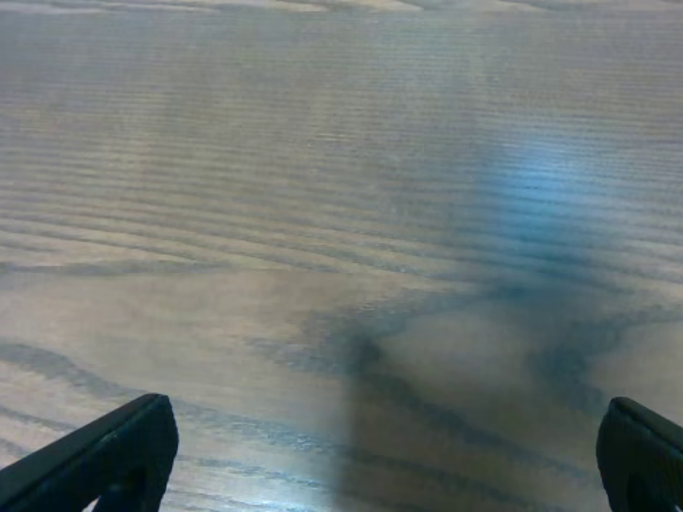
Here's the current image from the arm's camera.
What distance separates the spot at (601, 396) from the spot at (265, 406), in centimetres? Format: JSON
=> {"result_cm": 13.9}
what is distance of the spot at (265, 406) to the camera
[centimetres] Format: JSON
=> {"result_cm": 20.1}
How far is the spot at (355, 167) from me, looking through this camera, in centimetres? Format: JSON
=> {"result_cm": 24.4}
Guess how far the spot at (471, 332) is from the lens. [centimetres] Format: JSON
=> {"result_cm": 19.7}
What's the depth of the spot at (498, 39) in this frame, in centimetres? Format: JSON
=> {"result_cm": 26.3}
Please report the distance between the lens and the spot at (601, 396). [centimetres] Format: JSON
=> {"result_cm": 17.7}
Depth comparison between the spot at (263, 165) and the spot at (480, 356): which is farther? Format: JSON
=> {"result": "spot at (263, 165)"}
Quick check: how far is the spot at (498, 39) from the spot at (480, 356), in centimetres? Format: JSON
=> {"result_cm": 18.7}
